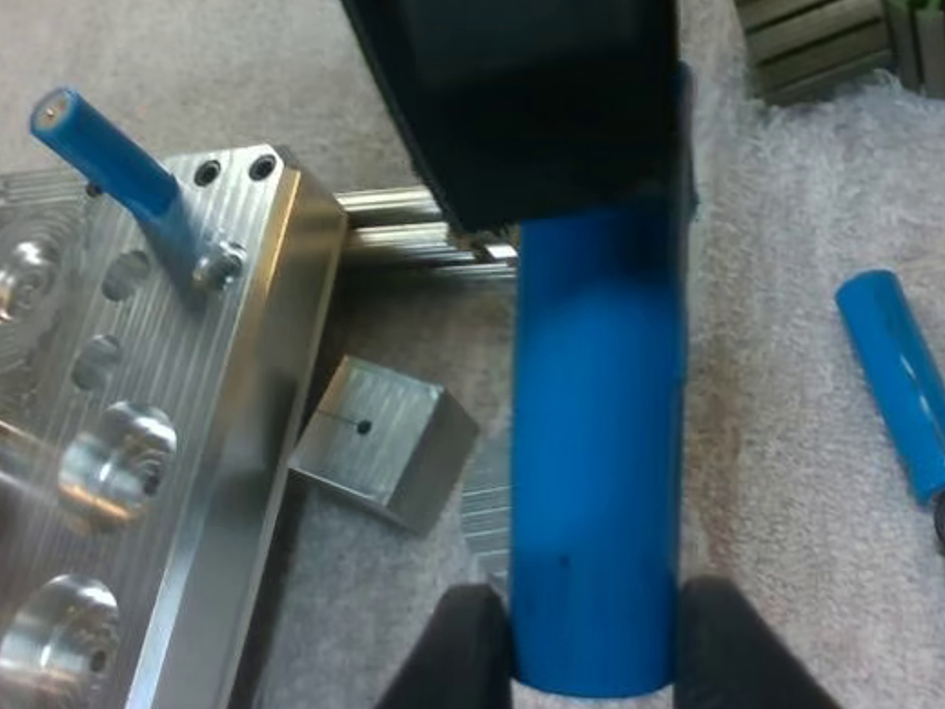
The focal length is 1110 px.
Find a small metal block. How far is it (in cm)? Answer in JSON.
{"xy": [375, 445], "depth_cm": 32.9}
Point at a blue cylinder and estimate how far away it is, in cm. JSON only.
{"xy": [594, 452], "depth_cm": 9.3}
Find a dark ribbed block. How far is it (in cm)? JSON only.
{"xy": [816, 19], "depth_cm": 33.5}
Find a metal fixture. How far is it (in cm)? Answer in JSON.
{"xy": [102, 416], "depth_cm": 33.5}
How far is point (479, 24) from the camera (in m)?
0.098
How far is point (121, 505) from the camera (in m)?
0.318
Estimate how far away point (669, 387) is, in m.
0.096
